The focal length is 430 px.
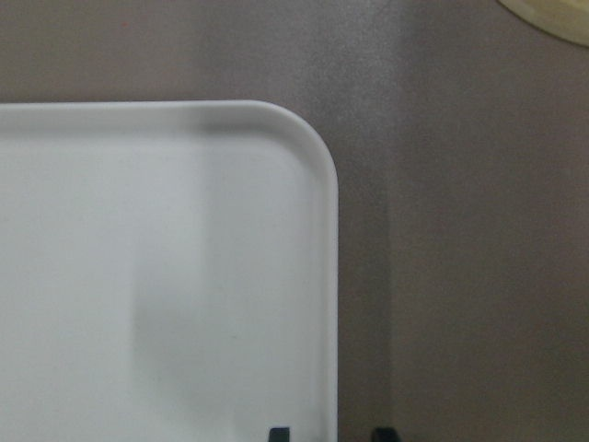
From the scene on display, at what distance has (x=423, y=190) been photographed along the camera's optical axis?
0.162m

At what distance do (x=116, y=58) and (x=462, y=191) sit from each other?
0.152m

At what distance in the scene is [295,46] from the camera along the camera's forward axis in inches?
6.92

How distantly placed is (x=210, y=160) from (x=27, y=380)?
10.9cm

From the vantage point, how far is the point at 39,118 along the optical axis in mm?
172

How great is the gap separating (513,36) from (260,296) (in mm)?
144

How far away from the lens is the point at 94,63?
0.595ft

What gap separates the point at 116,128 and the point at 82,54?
4.0 centimetres

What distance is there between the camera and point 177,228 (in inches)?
6.58

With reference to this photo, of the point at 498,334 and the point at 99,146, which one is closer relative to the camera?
the point at 498,334

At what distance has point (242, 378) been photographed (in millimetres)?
157

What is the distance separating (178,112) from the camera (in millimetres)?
168

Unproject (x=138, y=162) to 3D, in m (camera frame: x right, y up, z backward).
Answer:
(-0.064, 0.023, -0.172)

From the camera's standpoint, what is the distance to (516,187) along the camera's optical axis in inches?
6.31

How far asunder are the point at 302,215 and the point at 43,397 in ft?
0.392

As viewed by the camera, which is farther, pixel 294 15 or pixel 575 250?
pixel 294 15

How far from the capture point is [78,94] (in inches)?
7.07

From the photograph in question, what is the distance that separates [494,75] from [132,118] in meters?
0.145

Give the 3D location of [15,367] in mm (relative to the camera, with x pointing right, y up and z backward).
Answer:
(-108, -57, -163)

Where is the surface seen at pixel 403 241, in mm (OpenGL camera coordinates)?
(41, -8, -160)

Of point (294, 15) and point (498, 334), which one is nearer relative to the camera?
point (498, 334)
